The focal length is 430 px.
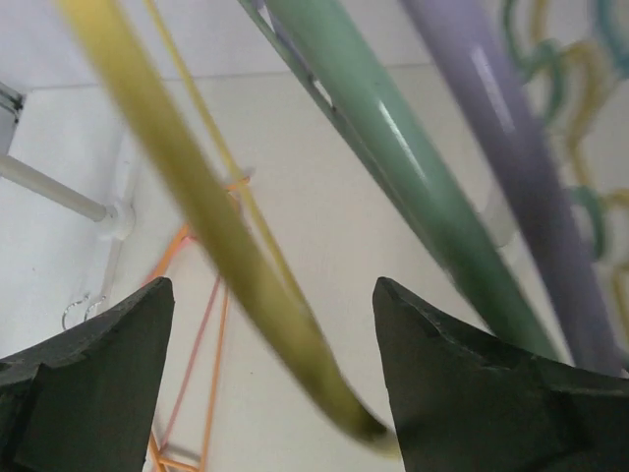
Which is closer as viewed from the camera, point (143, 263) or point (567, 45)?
point (567, 45)

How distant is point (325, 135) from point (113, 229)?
321 mm

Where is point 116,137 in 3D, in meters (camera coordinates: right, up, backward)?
(-0.317, 0.158, -0.651)

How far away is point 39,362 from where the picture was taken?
0.239 feet

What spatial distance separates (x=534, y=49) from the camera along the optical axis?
51.0 cm

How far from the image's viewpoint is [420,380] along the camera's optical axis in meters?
0.10

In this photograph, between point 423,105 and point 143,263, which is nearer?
point 423,105

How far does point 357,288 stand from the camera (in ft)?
1.63

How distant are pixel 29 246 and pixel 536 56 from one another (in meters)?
0.76

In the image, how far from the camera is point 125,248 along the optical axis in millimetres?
590

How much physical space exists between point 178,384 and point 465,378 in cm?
50.4

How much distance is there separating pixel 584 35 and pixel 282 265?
423 mm

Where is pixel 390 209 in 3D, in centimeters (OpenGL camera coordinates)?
(8.9, 3.1, -51.4)

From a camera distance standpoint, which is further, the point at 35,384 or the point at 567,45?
the point at 567,45

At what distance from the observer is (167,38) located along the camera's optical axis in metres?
0.56

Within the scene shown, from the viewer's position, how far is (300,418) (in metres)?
0.47

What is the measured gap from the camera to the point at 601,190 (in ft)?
1.52
